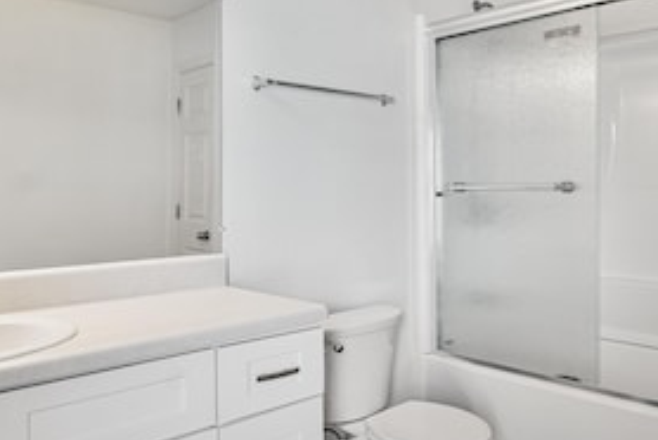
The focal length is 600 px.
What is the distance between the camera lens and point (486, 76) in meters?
2.42

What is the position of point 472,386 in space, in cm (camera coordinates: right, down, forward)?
(59, 65, 238)

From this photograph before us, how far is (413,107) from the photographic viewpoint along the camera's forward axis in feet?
8.37

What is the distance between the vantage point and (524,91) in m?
2.32

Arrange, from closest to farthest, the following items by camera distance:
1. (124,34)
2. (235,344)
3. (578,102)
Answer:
(235,344) < (124,34) < (578,102)

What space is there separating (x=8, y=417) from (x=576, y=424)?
1.70 m

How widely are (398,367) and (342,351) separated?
0.60 m

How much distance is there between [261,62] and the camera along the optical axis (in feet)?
6.77

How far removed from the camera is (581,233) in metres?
2.19

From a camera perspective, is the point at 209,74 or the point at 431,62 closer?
the point at 209,74

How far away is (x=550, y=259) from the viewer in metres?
2.28

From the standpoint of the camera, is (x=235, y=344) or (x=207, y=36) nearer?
(x=235, y=344)

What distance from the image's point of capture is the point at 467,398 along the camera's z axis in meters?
2.41

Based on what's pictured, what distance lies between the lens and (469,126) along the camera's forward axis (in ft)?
8.19

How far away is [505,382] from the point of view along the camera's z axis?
226 centimetres

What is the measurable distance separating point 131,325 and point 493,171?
1.56 m

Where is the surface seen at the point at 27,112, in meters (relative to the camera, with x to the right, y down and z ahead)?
(-0.76, -0.29, 1.68)

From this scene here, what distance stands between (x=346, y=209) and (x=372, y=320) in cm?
46

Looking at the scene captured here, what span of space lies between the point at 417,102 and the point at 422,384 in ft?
3.95

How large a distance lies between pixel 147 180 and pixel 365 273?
3.04 ft

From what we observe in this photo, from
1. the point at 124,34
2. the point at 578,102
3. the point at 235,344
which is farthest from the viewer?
the point at 578,102

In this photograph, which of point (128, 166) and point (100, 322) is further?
point (128, 166)

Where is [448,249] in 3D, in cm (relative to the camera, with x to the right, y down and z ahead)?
(54, 12, 258)
